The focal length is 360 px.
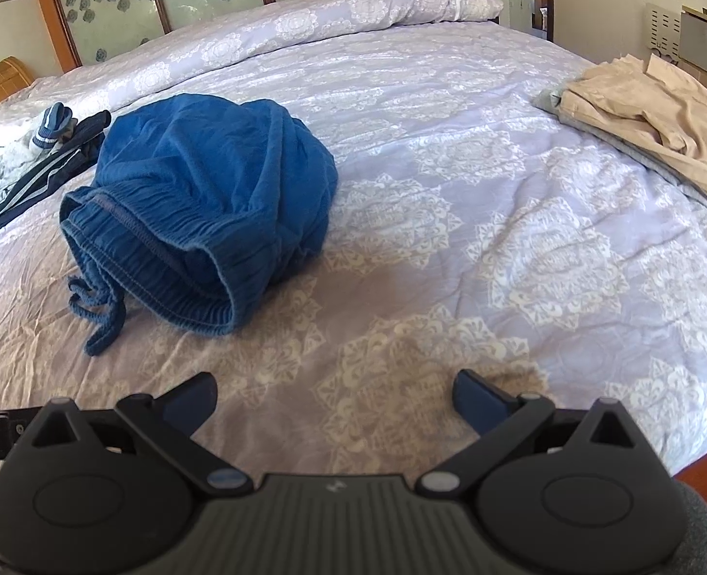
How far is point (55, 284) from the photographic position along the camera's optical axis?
22.8 centimetres

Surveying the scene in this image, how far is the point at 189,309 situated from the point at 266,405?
66mm

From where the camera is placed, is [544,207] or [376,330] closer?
[376,330]

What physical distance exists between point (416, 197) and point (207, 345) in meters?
0.16

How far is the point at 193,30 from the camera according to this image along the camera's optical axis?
3.241 ft

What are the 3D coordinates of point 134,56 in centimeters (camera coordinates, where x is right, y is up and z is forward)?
(-77.5, 83.6, 93.0)

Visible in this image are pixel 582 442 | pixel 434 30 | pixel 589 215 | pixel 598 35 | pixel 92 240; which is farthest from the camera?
pixel 598 35

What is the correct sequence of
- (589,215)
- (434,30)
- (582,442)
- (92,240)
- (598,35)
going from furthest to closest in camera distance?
1. (598,35)
2. (434,30)
3. (589,215)
4. (92,240)
5. (582,442)

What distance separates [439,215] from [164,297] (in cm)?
16.5

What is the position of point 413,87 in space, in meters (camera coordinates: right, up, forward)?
(0.077, 0.246, 0.396)

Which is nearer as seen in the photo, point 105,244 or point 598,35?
point 105,244

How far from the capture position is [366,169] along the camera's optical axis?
0.27m

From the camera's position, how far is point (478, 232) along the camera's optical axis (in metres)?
0.20

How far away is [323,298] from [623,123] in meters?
0.29

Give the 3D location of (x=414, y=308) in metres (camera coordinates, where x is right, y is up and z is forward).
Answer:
(0.029, -0.010, 0.171)

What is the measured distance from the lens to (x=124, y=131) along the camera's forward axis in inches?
9.36

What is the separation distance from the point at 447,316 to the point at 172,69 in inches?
34.06

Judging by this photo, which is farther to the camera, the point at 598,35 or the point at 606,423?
the point at 598,35

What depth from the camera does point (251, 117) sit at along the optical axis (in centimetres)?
23.7

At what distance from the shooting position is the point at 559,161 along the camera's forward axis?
0.806 ft

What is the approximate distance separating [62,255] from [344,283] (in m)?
0.28

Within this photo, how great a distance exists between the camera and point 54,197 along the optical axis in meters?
0.38

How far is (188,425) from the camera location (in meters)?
0.10
